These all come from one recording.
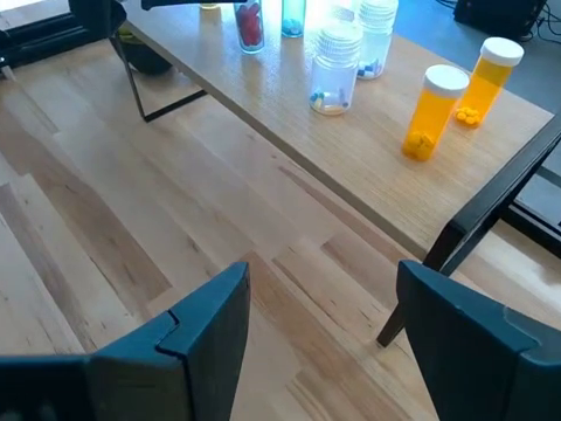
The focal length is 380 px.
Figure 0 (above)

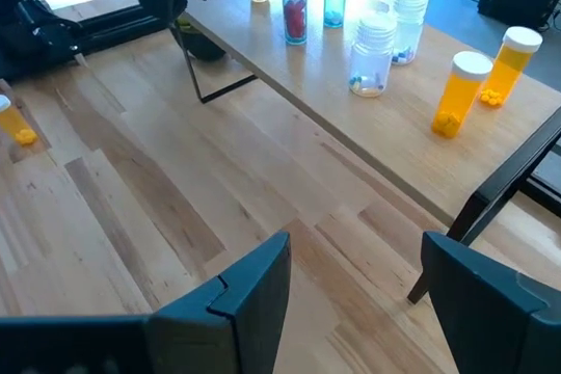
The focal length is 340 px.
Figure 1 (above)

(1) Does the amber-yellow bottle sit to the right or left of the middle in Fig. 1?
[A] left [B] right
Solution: [B]
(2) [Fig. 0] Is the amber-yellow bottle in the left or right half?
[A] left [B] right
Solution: [B]
